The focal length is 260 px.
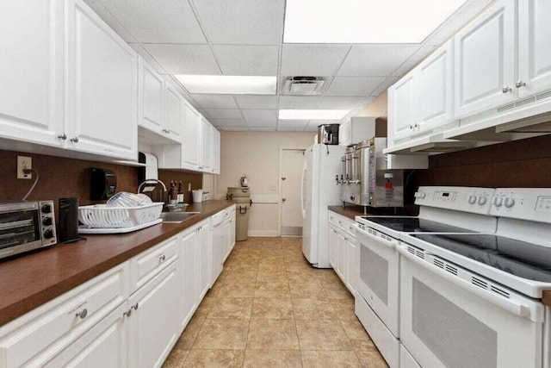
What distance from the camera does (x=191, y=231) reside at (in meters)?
2.11

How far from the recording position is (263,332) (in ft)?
6.75

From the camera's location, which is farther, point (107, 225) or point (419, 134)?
point (419, 134)

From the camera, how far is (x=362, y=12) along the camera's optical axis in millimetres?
1940

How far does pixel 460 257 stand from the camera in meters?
1.03

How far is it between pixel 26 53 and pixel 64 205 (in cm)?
70

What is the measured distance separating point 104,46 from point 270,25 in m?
1.16

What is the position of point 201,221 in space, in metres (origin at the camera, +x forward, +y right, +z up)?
(2.42, -0.69, -0.35)

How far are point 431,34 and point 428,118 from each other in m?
0.83

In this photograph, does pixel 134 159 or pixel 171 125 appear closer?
pixel 134 159

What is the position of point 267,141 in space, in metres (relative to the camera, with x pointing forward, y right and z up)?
(5.74, -0.18, 0.94)

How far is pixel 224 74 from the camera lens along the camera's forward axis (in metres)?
2.88

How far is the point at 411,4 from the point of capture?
1.84 metres

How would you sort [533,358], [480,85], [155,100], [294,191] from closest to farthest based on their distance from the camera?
[533,358] < [480,85] < [155,100] < [294,191]

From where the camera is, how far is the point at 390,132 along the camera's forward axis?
233 centimetres

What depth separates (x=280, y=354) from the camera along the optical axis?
70.6 inches

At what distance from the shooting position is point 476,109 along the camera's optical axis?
4.57ft

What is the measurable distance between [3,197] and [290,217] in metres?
4.90

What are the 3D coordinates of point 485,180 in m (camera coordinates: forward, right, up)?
(1.77, 1.44, 0.02)

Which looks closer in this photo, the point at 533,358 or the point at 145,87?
the point at 533,358

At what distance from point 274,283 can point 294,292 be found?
0.35 metres

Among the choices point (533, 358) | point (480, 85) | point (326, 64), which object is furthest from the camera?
point (326, 64)

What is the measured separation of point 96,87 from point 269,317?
6.98 feet
